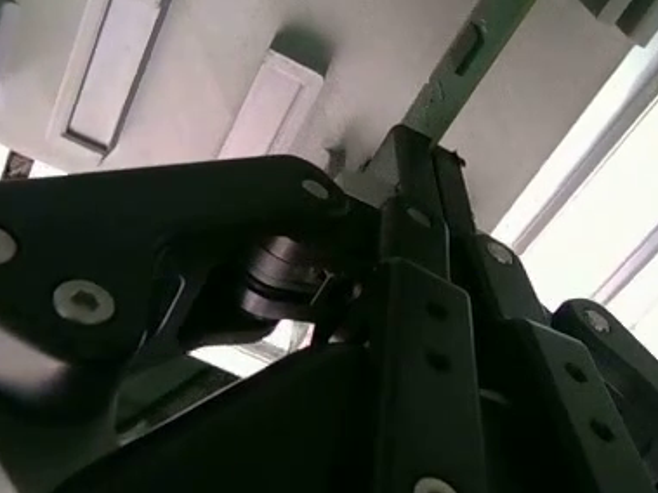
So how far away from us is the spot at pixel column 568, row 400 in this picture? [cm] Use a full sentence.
Along the camera's viewing axis, the spot at pixel column 568, row 400 is 8.8 centimeters out.

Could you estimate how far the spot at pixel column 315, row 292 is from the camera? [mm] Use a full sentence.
The spot at pixel column 315, row 292 lies at roughly 117 millimeters from the camera.

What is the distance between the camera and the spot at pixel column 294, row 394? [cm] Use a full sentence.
The distance between the lens and the spot at pixel column 294, row 394 is 8.1 centimeters.

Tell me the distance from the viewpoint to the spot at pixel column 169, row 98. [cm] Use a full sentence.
From the viewpoint of this photo, the spot at pixel column 169, row 98 is 20.5 centimeters away.

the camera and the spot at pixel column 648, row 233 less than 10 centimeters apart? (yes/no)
No

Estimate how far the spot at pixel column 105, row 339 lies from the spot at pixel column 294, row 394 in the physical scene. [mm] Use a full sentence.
As the crow flies, the spot at pixel column 294, row 394 to the spot at pixel column 105, row 339 is 22 millimeters.

